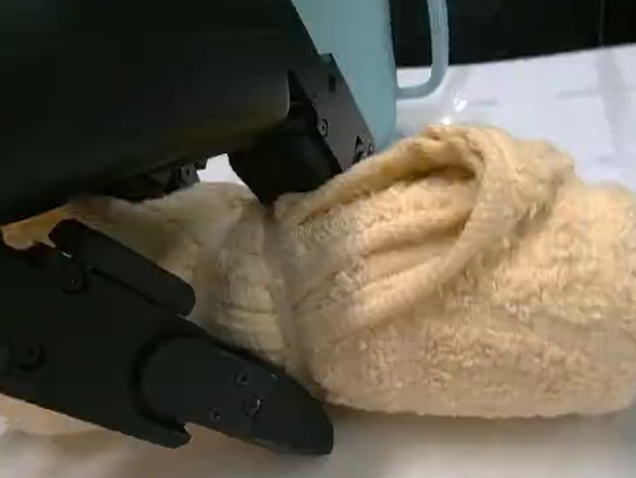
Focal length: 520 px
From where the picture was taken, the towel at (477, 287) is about 10.6 cm away.
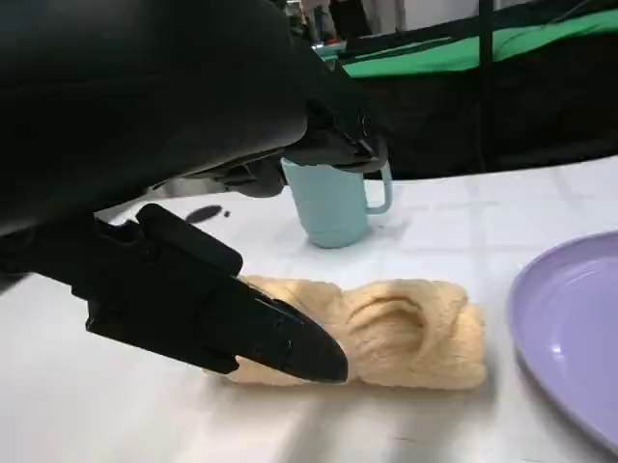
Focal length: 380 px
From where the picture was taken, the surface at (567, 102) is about 76.2 cm away.
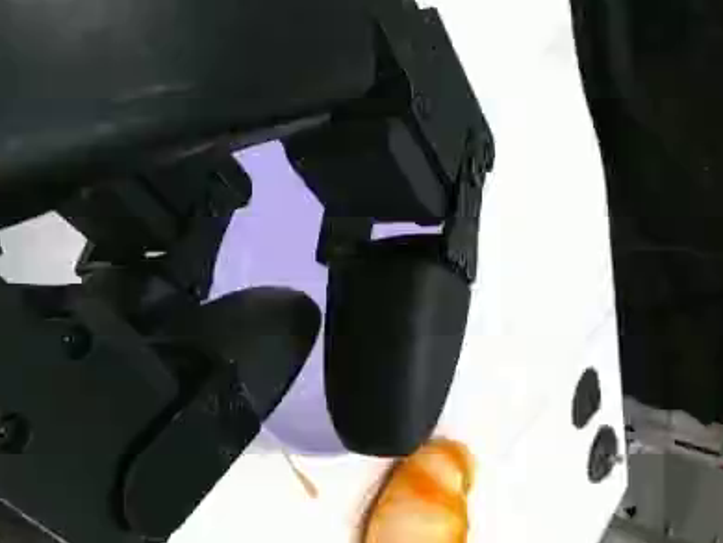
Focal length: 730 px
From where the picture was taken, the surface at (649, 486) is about 250.5 cm away.
